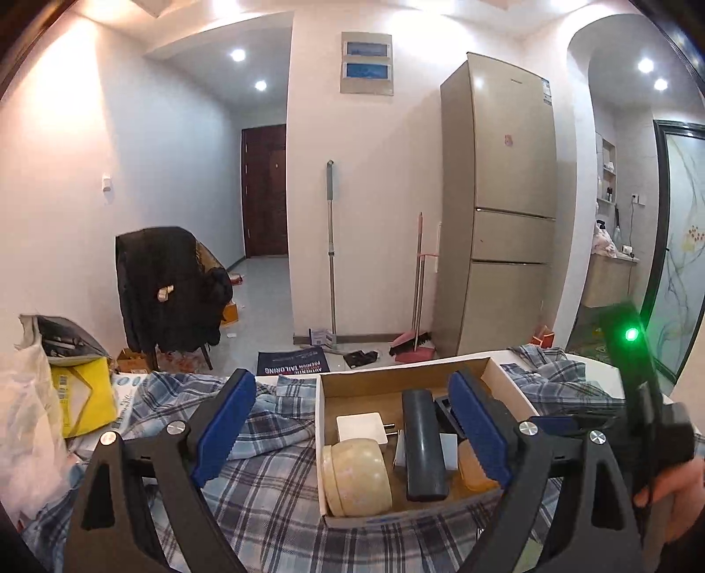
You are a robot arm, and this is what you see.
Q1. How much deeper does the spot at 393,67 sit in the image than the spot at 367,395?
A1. 0.88 m

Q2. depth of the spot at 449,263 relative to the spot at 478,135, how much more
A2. 0.51 m

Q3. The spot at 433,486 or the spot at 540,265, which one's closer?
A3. the spot at 433,486

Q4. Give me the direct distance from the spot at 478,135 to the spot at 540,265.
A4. 0.75 m

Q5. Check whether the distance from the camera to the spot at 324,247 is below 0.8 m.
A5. no

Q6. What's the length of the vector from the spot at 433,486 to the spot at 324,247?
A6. 1.53 m

